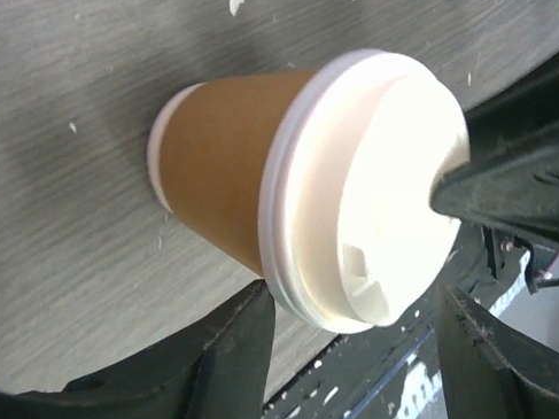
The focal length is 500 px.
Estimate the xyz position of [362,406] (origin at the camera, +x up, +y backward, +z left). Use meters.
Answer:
(-0.135, -0.328, -0.056)

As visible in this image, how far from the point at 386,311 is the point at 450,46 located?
8.69 inches

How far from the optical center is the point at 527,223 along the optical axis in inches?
6.46

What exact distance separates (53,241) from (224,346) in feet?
0.389

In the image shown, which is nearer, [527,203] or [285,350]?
[527,203]

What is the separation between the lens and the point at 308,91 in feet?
0.429

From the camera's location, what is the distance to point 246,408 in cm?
11.5

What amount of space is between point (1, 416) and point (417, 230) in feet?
0.427

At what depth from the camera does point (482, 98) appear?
0.344m

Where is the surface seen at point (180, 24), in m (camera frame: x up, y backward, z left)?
(0.071, -0.203, 0.037)

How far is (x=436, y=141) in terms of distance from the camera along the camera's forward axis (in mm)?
153

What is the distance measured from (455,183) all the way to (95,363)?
0.159 metres

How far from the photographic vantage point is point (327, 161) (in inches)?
5.04

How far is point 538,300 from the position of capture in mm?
487

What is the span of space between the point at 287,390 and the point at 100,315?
124 mm

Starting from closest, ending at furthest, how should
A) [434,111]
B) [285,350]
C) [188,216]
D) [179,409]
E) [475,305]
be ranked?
1. [179,409]
2. [475,305]
3. [434,111]
4. [188,216]
5. [285,350]

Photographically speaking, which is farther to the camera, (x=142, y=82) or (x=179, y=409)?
(x=142, y=82)

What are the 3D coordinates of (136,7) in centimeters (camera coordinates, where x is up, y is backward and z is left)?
(7.3, -19.2, 5.0)

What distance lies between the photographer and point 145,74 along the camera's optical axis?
0.199m

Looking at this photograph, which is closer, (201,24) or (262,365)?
(262,365)

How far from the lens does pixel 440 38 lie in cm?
30.0

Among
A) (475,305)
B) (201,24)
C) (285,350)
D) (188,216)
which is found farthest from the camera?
(285,350)
